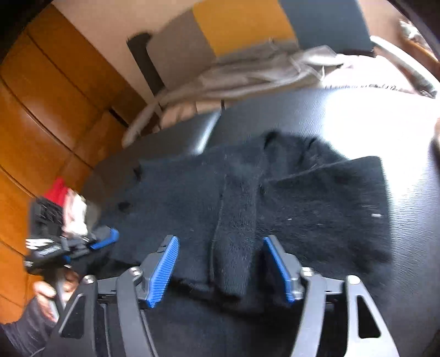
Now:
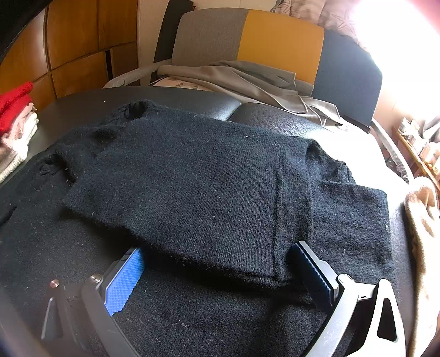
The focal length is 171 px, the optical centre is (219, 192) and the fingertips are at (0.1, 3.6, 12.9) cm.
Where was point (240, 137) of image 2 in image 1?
[199, 166]
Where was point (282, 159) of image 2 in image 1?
[228, 172]
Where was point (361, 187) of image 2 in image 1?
[331, 167]
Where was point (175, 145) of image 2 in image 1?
[158, 196]
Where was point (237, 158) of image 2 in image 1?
[193, 187]
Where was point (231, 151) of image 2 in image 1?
[190, 183]
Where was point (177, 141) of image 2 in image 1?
[160, 192]
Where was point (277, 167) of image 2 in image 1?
[223, 181]
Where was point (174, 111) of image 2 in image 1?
[158, 164]
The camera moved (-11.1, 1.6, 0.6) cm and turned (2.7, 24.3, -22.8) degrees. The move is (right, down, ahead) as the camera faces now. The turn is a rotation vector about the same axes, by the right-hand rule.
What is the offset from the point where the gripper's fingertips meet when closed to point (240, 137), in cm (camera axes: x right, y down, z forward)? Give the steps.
Same point in image 1: (199, 166)
Lens distortion: small
Corrected for the turn = (199, 166) rotated by (-2.7, -24.3, 22.8) degrees = (132, 149)
Parallax in x = 132 - 240 = -108 px
Pixels from centre = 132 - 219 = -87 px
Depth = (focal length * move right - pixels from centre * move ahead) / parallax = (171 * (-11.1) - (-87) * 0.6) / (-108) = (-1898.1 - (-52.2)) / (-108) = -1845.9 / (-108) = 17.1 cm
Right of the camera ≈ 2.2 cm
Down from the camera ≈ -5.8 cm
From the fingertips = (right, down, depth) - fingertips = (2.2, -5.8, 17.1) - (0.1, 3.6, 12.9) = (2.1, -9.4, 4.2) cm
Would the fingertips close on that exact spot? no
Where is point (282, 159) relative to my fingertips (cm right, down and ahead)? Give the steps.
Same point in image 1: (228, 172)
Lens distortion: small
Corrected for the turn = (228, 172) rotated by (-2.7, -24.3, 22.8) degrees = (161, 169)
Parallax in x = 161 - 282 = -121 px
Pixels from centre = 161 - 219 = -58 px
Depth = (focal length * move right - pixels from centre * move ahead) / parallax = (171 * (-11.1) - (-58) * 0.6) / (-121) = (-1898.1 - (-34.8)) / (-121) = -1863.3 / (-121) = 15.4 cm
Right of the camera ≈ 6.1 cm
Down from the camera ≈ -3.2 cm
From the fingertips = (right, down, depth) - fingertips = (6.1, -3.2, 15.4) - (0.1, 3.6, 12.9) = (6.0, -6.8, 2.5) cm
Would the fingertips close on that exact spot? no
